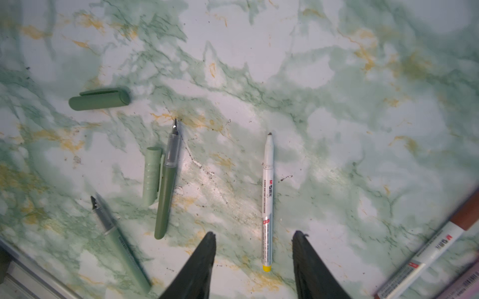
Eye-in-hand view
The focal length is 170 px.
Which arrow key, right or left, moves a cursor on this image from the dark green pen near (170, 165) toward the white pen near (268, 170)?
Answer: right
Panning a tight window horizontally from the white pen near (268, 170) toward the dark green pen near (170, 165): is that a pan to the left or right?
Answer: left
